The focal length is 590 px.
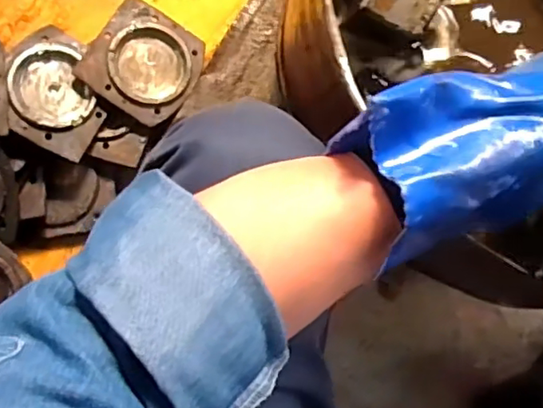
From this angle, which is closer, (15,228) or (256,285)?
(256,285)

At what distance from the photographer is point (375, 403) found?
2.726 feet

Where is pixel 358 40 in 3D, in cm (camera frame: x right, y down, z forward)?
(8.0, -15.3, 54.6)

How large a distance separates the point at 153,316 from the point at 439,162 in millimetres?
155

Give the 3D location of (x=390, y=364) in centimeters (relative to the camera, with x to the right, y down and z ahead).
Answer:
(15.8, 21.2, 83.8)

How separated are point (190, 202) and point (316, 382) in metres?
0.17

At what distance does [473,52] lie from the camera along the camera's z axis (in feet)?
1.82

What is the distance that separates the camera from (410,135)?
302mm

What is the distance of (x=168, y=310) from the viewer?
0.25 metres

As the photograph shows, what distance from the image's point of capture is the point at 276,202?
30.0cm

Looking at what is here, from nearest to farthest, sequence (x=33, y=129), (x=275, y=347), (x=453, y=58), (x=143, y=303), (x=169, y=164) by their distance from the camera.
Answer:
(x=143, y=303)
(x=275, y=347)
(x=169, y=164)
(x=453, y=58)
(x=33, y=129)

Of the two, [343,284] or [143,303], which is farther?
[343,284]

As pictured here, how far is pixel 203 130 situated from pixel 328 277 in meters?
0.12

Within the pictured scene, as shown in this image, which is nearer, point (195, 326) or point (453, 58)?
point (195, 326)

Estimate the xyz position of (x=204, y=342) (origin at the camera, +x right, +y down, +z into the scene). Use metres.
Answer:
(-0.029, 0.058, 0.259)

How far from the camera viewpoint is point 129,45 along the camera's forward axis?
0.83 meters

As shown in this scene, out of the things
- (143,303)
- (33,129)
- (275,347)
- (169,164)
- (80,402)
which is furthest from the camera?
(33,129)

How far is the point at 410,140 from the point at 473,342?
62.2 centimetres

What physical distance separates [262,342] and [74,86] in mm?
638

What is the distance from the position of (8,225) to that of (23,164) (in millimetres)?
85

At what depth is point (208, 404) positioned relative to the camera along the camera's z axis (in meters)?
0.27

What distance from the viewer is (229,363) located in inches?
10.66

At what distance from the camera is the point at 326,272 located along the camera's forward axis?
30.0cm
